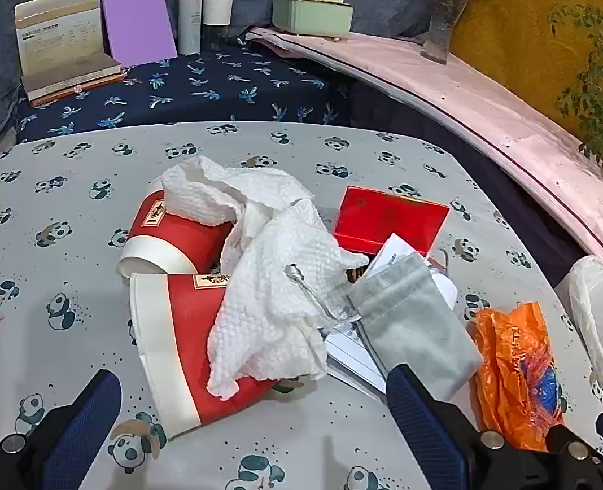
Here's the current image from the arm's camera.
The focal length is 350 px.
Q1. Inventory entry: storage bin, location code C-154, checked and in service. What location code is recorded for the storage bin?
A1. C-154

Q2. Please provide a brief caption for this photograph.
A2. Cluttered items on a panda-print tablecloth

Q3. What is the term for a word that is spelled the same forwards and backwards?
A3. Such a word is called a palindrome.

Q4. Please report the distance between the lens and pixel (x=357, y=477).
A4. 161 mm

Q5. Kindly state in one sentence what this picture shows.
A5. The picture shows two red and white containers, a crumpled white cloth or paper towel, a grey pouch, a red box and an orange wrapper on a patterned table, with dark gripper fingers at the lower edge.

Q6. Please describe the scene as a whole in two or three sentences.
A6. A table with a pale, panda-patterned covering holds a cluster of items, including red and white containers, a crumpled white sheet, a grey drawstring pouch, a red box and an orange plastic package. Behind it are a dark blue surface with a palm-tree print and a long pink covered surface, with several objects resting on them. Two dark gripper fingers reach in from the bottom of the view.

